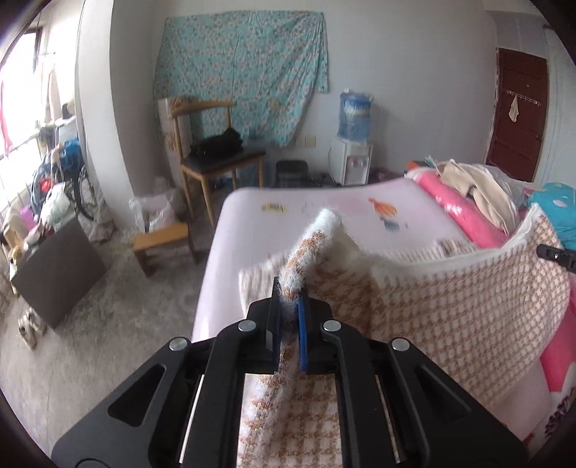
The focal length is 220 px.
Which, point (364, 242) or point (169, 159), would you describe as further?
point (169, 159)

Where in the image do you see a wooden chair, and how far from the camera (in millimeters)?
[216, 158], 1094 millimeters

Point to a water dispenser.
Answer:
(355, 144)

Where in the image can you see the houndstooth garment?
(450, 288)

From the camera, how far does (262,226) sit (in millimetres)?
501

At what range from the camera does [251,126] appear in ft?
5.274

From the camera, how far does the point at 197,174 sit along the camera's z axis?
1000 millimetres

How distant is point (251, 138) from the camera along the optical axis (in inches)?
62.24

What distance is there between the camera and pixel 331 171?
1883 mm

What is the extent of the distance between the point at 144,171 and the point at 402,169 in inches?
90.25

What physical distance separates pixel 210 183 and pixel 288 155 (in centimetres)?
68.9

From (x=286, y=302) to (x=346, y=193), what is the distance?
1.899 feet

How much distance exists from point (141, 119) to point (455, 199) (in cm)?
175.4

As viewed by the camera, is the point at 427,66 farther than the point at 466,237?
Yes

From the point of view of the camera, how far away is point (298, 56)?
1.317 meters

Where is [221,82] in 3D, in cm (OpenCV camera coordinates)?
(-51.7, -111.4, 135.2)

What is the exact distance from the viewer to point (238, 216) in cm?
53.3

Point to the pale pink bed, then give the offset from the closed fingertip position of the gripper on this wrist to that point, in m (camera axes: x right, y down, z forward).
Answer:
(274, 230), offset (-0.034, -0.032, 0.359)

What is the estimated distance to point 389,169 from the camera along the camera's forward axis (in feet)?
6.534

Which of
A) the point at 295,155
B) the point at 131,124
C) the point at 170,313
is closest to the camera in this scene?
the point at 170,313

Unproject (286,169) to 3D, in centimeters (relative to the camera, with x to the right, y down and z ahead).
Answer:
(-2.0, -42.7, 155.0)
